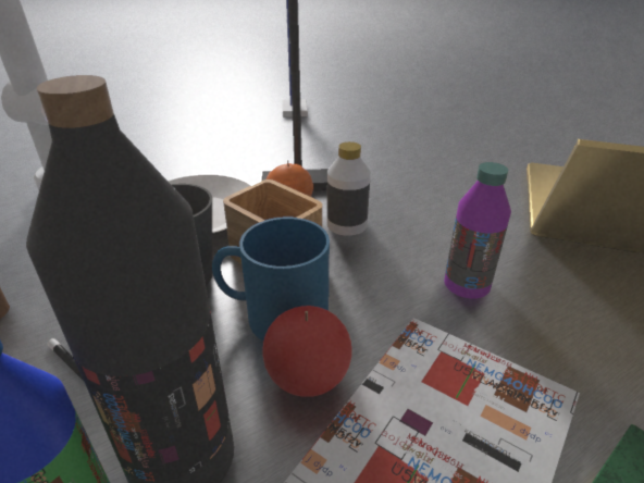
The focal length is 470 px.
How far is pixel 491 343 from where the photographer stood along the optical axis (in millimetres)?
504

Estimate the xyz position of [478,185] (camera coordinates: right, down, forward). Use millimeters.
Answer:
(167, -60, 504)

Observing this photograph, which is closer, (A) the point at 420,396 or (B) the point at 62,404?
(B) the point at 62,404

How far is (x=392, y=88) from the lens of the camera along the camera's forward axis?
1.24 m

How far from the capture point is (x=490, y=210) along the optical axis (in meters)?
0.50

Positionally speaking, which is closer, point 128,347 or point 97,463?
point 128,347

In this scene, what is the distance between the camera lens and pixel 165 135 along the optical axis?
3.198ft

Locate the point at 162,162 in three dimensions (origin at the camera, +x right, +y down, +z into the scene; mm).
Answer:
(-294, -146, 868)

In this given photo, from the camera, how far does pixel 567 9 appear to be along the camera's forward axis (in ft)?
7.49

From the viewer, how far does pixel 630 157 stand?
47.6cm

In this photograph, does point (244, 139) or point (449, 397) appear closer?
point (449, 397)

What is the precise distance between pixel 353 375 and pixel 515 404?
0.15m

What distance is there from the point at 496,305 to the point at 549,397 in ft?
0.45

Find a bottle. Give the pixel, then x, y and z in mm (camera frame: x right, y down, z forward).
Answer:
(129, 296), at (-100, 29, 245)

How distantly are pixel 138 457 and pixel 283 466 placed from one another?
122mm

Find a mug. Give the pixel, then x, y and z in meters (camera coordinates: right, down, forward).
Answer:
(279,282), at (-0.041, 0.039, 0.449)

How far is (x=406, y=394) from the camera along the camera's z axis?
0.44 metres

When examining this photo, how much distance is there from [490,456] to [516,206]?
45.3 centimetres

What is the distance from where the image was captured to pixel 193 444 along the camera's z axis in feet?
1.09
